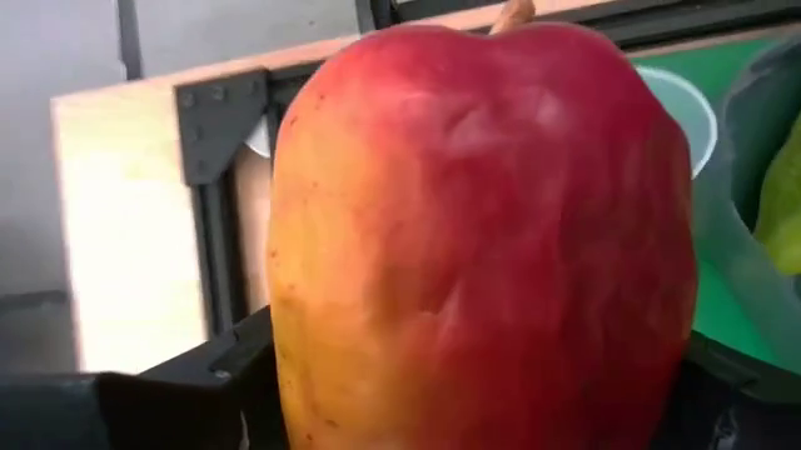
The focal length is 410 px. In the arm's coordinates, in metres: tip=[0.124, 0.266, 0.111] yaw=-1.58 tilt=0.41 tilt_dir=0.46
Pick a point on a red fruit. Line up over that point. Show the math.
Red fruit: at (482, 238)
Spot straight below the gripper: (441, 298)
Offset right in the picture: about 0.011 m
Offset up in the picture: about 0.017 m
Picture right, in the arm's axes = (cos(yaw), sin(yaw)) = (cos(-1.58), sin(-1.58)) = (-0.009, -1.000)
Picture up, in the arm's axes = (-sin(yaw), cos(yaw)) = (1.000, -0.009)
Move = offset right * picture right + offset up * picture up = 0.011 * (-0.009, -1.000) + 0.017 * (1.000, -0.009) = (0.017, -0.011) m
New position = tip + move = (0.124, 0.266) + (0.017, -0.011) = (0.141, 0.255) m
Length of the move = sqrt(0.017^2 + (-0.011)^2) = 0.02025 m
Lined up before the move (within 0.02 m)? 0.02025 >= 0.02, so no
